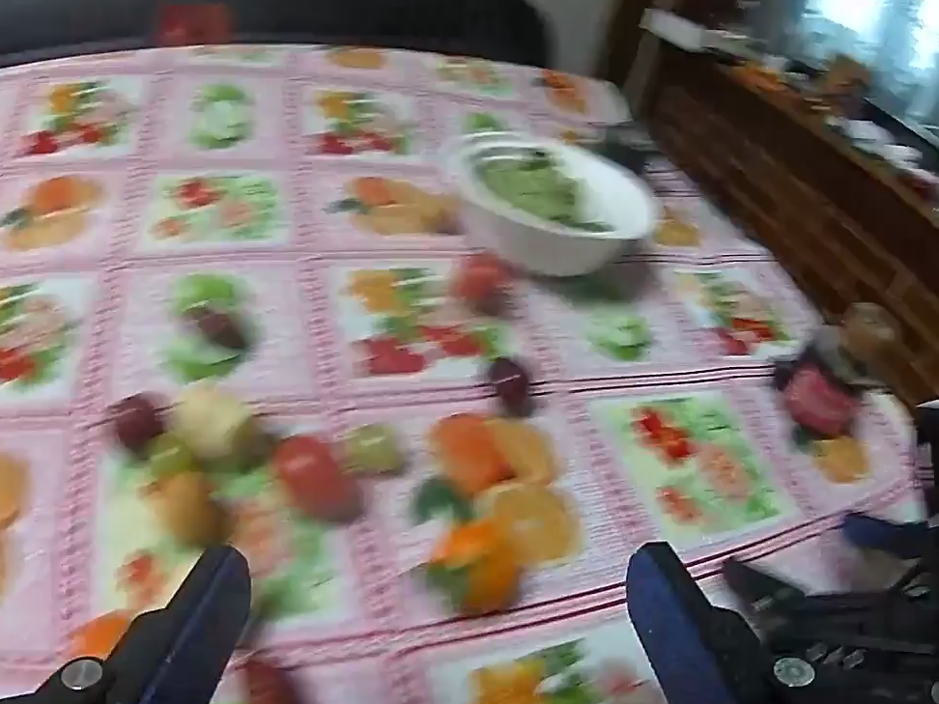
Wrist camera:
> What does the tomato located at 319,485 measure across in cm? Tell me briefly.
The tomato located at 319,485: about 2.6 centimetres.
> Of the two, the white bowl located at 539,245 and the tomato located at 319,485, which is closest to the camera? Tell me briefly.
The tomato is the nearer one.
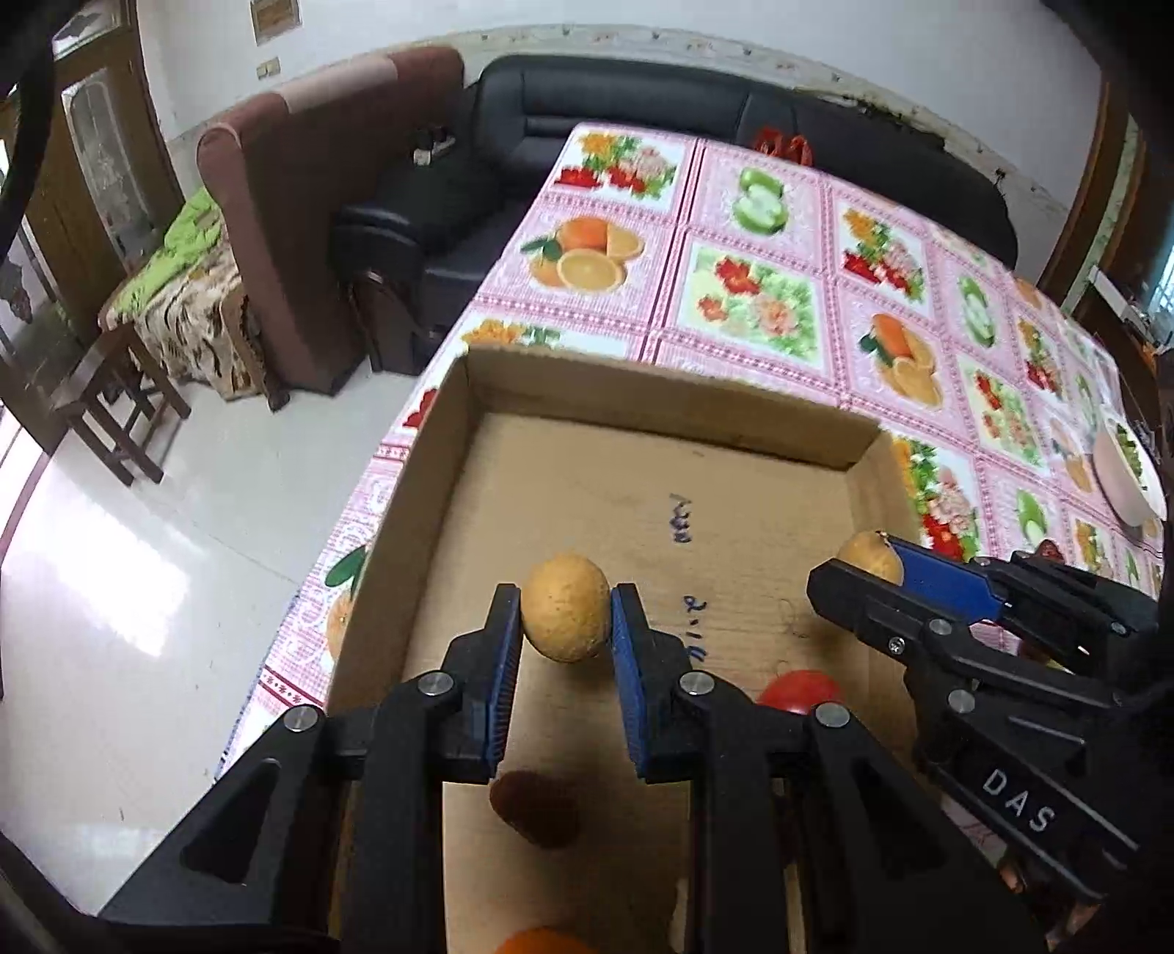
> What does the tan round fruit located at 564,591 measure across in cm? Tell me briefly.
The tan round fruit located at 564,591: about 2.2 centimetres.
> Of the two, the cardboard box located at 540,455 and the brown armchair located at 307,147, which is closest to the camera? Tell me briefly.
The cardboard box is the nearer one.
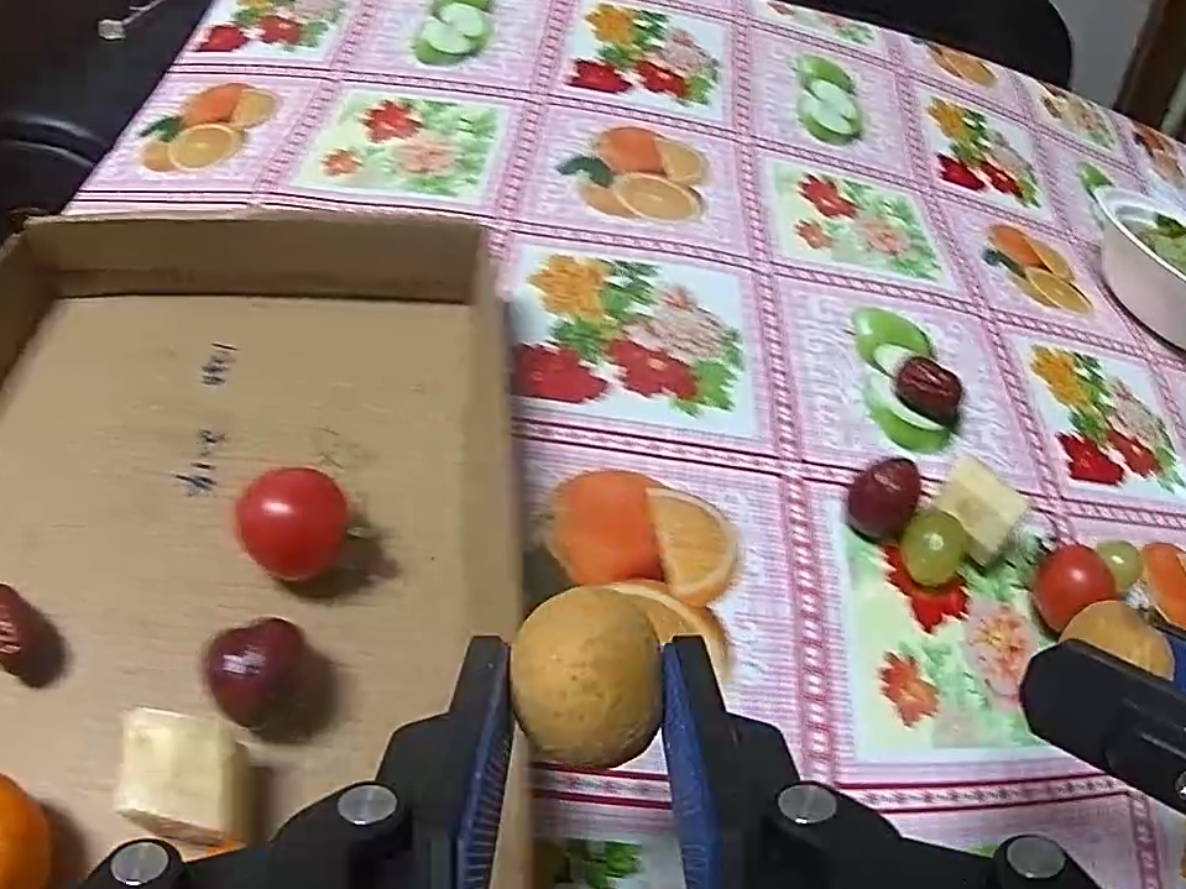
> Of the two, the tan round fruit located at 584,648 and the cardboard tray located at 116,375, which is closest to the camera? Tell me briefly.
The tan round fruit is the nearer one.
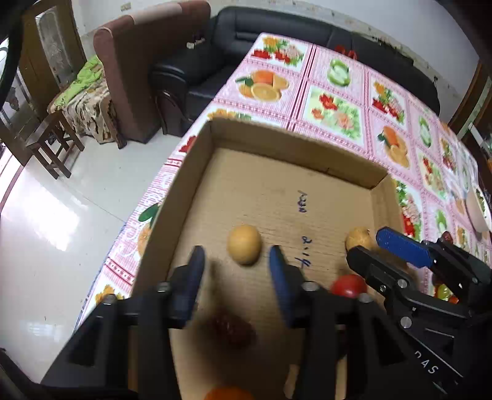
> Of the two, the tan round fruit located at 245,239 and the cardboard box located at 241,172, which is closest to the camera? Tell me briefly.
The tan round fruit is the nearer one.
